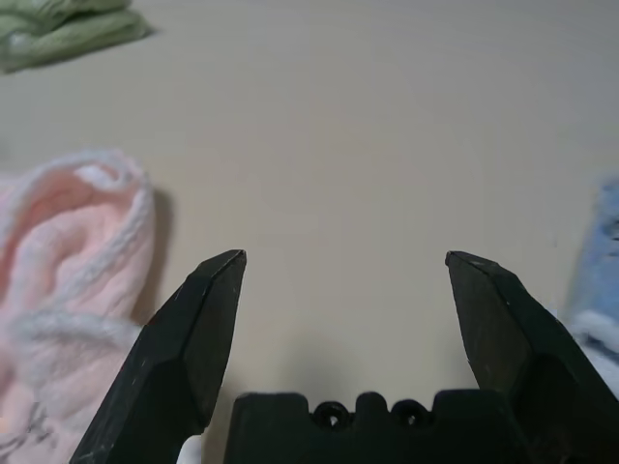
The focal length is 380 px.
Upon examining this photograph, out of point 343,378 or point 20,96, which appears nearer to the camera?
point 343,378

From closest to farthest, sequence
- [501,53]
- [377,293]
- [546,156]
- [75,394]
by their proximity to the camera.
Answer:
[75,394]
[377,293]
[546,156]
[501,53]

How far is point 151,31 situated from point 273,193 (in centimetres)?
37.0

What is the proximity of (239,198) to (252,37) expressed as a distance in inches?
12.00

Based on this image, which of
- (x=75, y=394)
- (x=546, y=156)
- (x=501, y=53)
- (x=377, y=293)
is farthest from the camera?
(x=501, y=53)

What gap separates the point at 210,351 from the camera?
0.089 m

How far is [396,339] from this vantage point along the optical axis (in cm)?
18.2

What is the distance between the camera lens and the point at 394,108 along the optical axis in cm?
33.8

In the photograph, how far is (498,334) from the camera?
0.087m

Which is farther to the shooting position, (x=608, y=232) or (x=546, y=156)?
(x=546, y=156)

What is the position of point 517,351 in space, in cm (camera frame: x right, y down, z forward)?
(4.5, 2.5, 7.9)

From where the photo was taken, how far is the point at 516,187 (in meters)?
0.261

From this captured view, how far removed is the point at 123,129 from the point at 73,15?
0.198 meters

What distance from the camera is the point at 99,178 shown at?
0.236 m

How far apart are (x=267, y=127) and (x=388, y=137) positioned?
3.93 inches

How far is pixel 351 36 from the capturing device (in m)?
0.467

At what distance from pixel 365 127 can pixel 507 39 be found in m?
0.282

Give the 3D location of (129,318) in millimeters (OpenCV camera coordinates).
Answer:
(-87, 44, 190)

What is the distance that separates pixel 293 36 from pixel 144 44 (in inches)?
7.07

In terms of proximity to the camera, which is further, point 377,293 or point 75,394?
point 377,293

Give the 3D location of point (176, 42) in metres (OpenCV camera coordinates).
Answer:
(-0.153, -0.230, 0.458)

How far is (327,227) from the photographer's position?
235mm

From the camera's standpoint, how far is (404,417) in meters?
0.062
